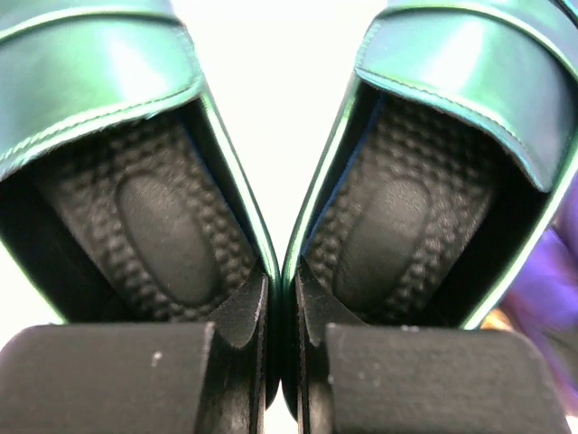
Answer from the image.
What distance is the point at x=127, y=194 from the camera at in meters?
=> 0.152 m
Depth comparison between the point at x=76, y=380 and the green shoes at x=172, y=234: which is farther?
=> the green shoes at x=172, y=234
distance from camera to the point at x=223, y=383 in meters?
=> 0.046 m
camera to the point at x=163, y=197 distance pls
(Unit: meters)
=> 0.154 m
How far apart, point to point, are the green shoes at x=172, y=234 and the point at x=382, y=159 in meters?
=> 0.097 m
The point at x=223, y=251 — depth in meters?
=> 0.157 m
